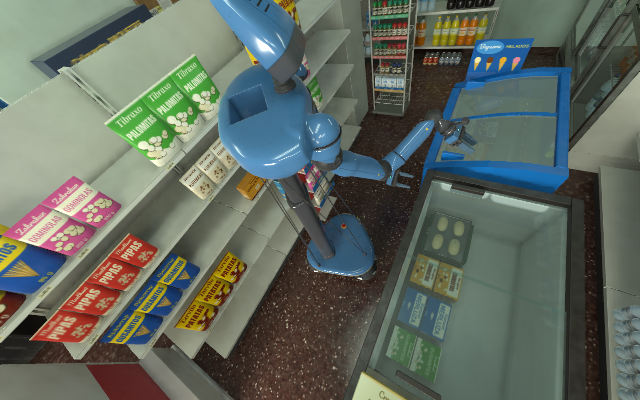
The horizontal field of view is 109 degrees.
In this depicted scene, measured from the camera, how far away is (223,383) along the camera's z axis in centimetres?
179.5

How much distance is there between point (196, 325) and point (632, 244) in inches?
115.68

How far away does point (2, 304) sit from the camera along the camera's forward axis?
722 mm

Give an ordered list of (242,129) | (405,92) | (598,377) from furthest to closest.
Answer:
(405,92), (598,377), (242,129)

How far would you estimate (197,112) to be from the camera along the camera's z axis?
3.570 feet

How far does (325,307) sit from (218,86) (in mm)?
1786

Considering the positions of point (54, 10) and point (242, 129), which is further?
point (54, 10)

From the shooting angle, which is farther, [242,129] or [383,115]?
[383,115]

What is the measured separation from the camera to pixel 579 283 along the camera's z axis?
921 mm

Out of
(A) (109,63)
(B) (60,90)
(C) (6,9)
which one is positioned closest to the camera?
(B) (60,90)

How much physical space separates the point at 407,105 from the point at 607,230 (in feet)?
7.038

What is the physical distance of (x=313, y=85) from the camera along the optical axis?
6.036ft

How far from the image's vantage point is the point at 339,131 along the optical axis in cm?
71.9

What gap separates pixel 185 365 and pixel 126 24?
296.0 centimetres

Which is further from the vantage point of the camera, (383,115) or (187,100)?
(383,115)

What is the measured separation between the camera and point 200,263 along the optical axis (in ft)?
4.539

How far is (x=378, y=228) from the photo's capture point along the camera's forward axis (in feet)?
7.238

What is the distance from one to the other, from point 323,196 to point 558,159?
155.8cm

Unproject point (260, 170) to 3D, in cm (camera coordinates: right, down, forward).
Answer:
(-17.5, -8.7, 67.4)

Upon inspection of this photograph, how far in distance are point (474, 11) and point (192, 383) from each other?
4.609m

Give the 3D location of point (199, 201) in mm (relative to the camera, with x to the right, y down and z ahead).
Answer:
(-654, 8, 1246)

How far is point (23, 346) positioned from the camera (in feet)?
7.096

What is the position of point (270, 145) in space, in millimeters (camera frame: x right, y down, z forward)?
(-142, -156, 658)
